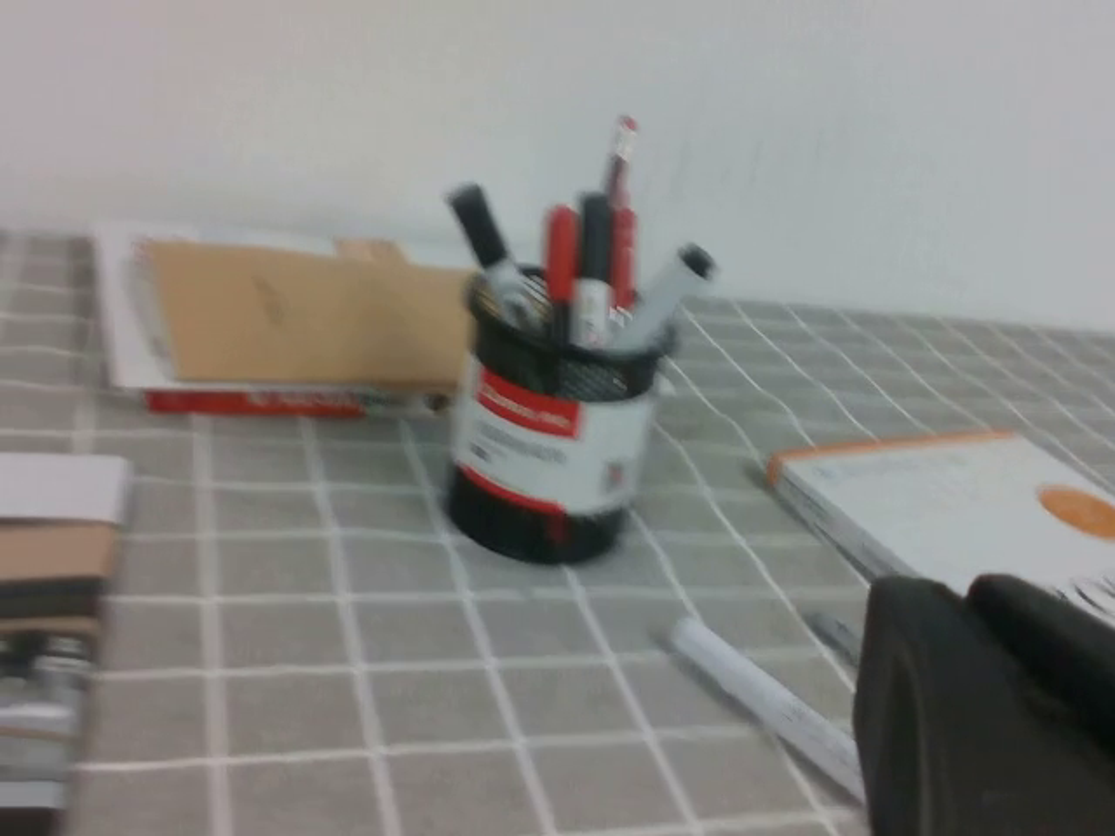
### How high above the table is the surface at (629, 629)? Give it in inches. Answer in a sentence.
It's 0.0 inches up.

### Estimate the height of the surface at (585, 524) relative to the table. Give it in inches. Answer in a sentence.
Its height is 0.8 inches.

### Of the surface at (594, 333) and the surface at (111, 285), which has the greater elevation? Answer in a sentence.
The surface at (594, 333) is higher.

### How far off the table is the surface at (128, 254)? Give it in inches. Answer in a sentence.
It's 0.8 inches up.

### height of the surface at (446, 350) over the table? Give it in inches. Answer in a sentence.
Its height is 1.1 inches.

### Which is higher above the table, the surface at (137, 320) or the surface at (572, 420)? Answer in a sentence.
The surface at (572, 420) is higher.

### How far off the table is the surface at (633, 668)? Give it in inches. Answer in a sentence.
It's 0.0 inches up.

